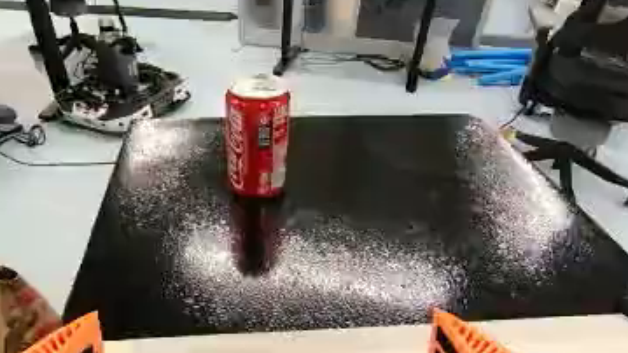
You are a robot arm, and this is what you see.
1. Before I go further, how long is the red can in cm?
10.7
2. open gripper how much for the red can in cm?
5.7
